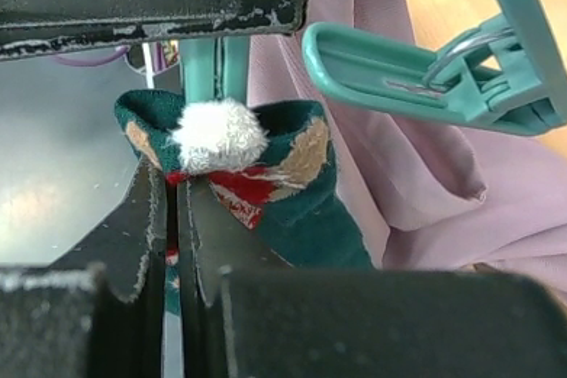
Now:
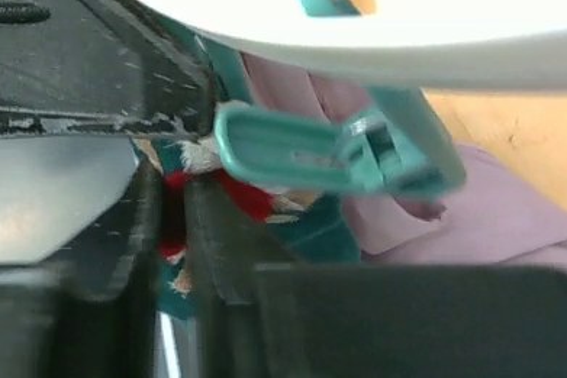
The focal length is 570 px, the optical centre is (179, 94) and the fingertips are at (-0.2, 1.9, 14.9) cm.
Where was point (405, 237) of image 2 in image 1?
[439, 214]
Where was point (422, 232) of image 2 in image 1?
[458, 211]
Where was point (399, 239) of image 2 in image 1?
[432, 216]
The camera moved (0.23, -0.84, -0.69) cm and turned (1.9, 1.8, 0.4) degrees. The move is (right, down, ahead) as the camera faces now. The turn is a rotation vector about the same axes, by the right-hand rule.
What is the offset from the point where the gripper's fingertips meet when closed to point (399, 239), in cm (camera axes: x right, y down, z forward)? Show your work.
Match in image 1: (432, 216)
Lens distortion: too large to triangulate
Depth ≈ 32.0 cm
Right of the camera = (x - centre x) * depth / focal length = (399 - 179) * 32.0 / 570 = 12.4 cm
Down from the camera = (y - centre y) * depth / focal length = (239 - 94) * 32.0 / 570 = 8.1 cm
From the fingertips = (right, down, depth) - fingertips = (12.4, 8.1, 32.0) - (-0.2, 1.9, 14.9) = (12.6, 6.2, 17.1) cm
Between the fingers? no
